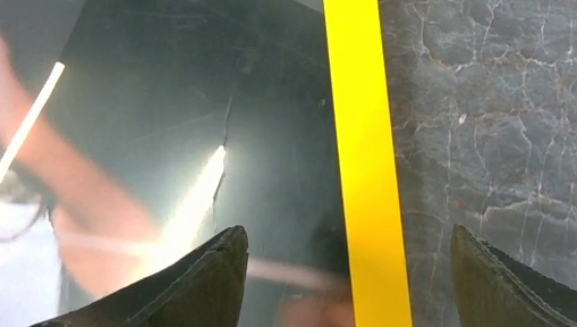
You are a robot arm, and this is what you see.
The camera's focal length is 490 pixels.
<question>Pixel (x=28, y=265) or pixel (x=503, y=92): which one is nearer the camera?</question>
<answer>pixel (x=503, y=92)</answer>
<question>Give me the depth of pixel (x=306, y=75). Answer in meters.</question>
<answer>~0.198 m</answer>
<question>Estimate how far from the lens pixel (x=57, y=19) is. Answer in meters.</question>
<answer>~0.222 m</answer>
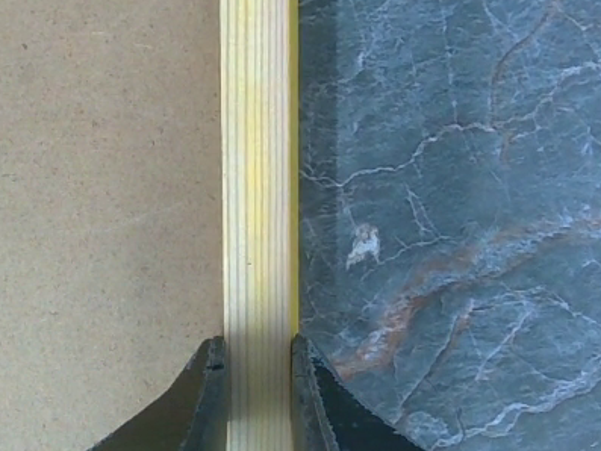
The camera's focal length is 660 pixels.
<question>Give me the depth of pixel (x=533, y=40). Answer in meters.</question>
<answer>~0.156 m</answer>
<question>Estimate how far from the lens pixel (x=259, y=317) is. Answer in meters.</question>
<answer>~0.140 m</answer>
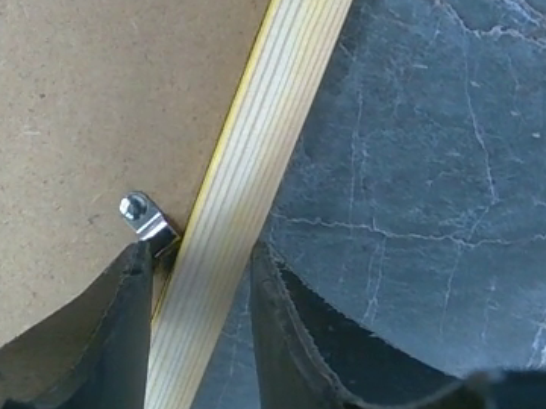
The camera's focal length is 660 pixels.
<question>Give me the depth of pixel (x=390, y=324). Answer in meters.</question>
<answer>~0.175 m</answer>
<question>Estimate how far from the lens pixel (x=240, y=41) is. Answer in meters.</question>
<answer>~0.148 m</answer>
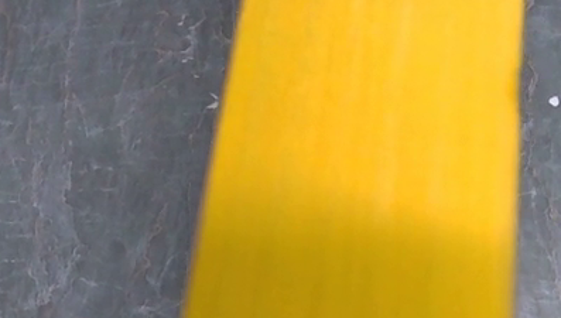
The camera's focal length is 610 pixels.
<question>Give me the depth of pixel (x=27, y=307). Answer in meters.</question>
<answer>~0.384 m</answer>
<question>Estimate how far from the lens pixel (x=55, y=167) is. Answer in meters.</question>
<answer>~0.421 m</answer>
